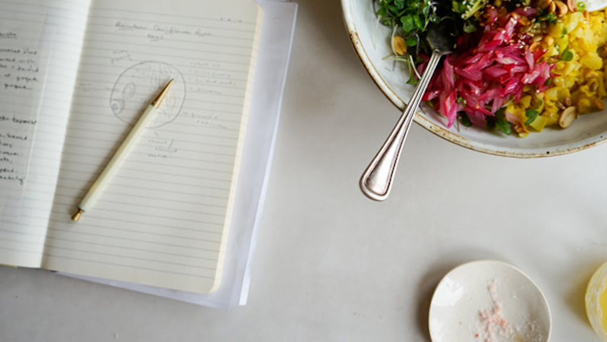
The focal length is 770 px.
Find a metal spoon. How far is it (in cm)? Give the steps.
Pixel: (399, 133)
Edges: (369, 197), (445, 28)
Apparent span = √((445 - 369)² + (197 - 28)²) = 185 px
Actual span ≈ 12.3 cm
Depth = focal length × actual span / apparent span = 770 × 12.3 / 185 = 51.2 cm
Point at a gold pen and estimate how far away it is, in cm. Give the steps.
Pixel: (120, 153)
Edges: (73, 220), (172, 79)
Apparent span = √((172 - 73)² + (220 - 79)²) = 172 px
Actual span ≈ 13.0 cm
Depth = focal length × actual span / apparent span = 770 × 13.0 / 172 = 58.2 cm
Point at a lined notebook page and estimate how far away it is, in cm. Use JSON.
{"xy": [170, 149], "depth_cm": 58.8}
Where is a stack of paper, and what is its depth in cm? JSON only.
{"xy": [252, 141], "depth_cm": 59.7}
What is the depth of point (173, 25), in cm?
60.0
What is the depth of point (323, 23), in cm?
60.4
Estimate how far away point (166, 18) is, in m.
0.60
